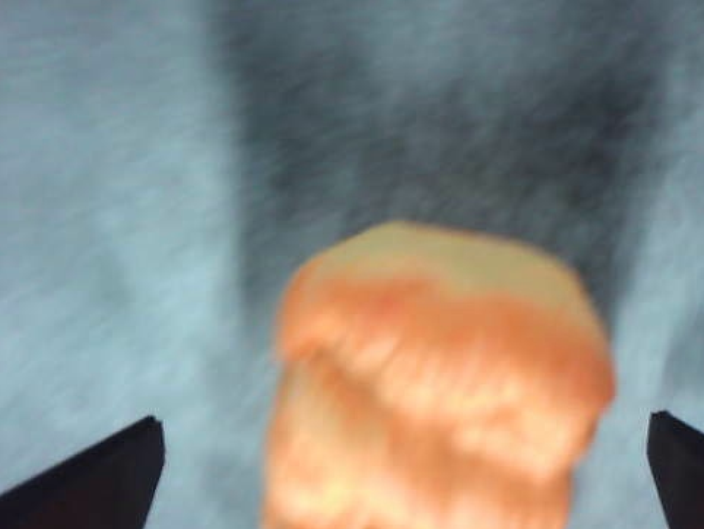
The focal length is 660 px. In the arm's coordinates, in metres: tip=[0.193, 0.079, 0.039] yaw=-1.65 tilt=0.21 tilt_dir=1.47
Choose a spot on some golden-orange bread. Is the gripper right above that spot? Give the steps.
Golden-orange bread: pixel (437, 427)
Spot straight below the gripper: (409, 435)
Gap right in the image ≈ 0.007 m
Gap up in the image ≈ 0.013 m
Image right, in the arm's axes = (cos(yaw), sin(yaw)) = (cos(-1.65), sin(-1.65)) = (-0.079, -0.997)
Image up, in the arm's axes = (-sin(yaw), cos(yaw)) = (0.997, -0.079)
Move = gap right × image right + gap up × image up = 0.007 × (-0.079, -0.997) + 0.013 × (0.997, -0.079) = (0.012, -0.008) m
Goal = tip + move = (0.193, 0.079) + (0.012, -0.008) = (0.205, 0.071) m
Distance to move = √(0.012² + (-0.008)²) = 0.014 m
Lined up (within 0.02 m)? 0.014 < 0.02, so yes
